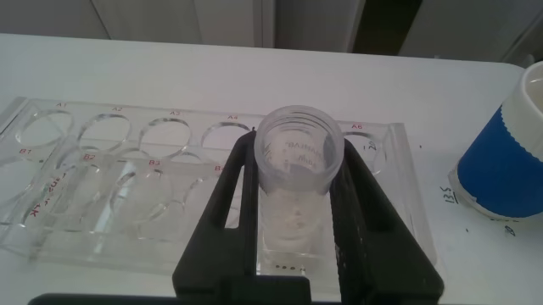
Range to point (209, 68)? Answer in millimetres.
288 mm
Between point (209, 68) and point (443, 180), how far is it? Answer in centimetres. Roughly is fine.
24 cm
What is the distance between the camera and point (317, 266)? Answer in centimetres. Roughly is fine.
18 cm
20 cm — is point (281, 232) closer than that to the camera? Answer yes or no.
yes
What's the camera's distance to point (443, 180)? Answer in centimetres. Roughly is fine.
22 cm
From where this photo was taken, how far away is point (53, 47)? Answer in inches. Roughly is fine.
12 in
